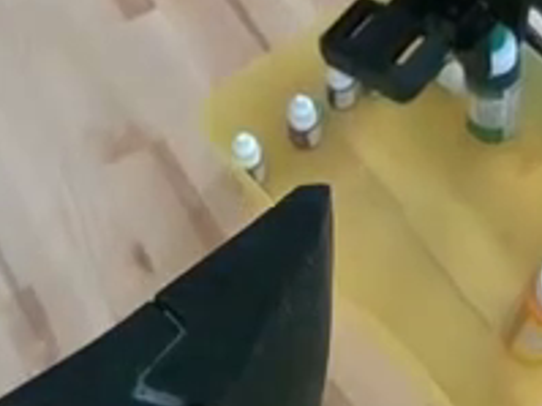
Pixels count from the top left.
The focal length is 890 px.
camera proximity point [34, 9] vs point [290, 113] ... point [290, 113]
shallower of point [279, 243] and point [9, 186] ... point [279, 243]
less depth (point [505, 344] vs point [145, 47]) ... point [505, 344]
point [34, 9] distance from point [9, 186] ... 139 mm
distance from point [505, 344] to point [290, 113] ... 189 mm
